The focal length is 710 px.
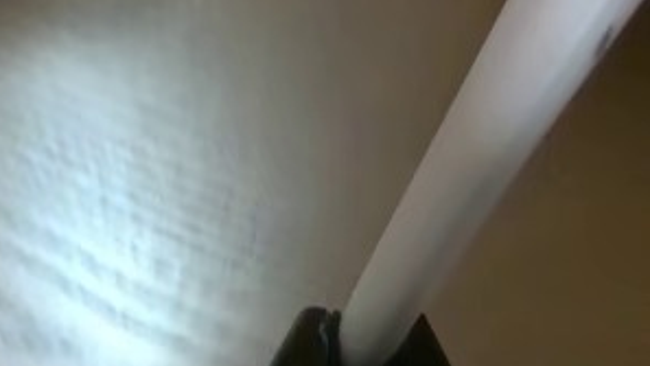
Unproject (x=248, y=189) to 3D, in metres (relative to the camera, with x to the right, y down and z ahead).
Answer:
(-0.021, 0.001, 0.202)

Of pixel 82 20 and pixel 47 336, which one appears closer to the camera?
pixel 82 20

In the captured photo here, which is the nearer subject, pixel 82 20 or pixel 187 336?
pixel 82 20

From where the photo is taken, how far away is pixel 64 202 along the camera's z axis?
0.207 metres

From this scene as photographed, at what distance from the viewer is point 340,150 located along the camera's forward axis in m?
0.197

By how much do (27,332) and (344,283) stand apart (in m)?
0.096

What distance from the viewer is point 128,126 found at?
0.651ft

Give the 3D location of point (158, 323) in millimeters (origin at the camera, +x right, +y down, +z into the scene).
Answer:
(-49, 41, 218)

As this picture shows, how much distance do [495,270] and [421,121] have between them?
49mm

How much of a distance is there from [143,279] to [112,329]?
0.064 ft

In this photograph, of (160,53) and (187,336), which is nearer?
(160,53)

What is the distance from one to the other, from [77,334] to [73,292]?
0.53 inches

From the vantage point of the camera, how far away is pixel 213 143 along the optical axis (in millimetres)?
199

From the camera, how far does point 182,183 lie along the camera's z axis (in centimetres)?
20.3

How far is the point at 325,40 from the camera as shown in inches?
7.38

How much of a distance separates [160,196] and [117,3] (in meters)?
0.055

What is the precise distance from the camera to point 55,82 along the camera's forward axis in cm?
19.5

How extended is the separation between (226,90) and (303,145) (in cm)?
2.6

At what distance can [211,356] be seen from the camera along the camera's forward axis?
0.220m

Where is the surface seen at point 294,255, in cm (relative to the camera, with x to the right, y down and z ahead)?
(-0.8, 2.0, 20.8)

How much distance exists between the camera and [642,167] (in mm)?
194
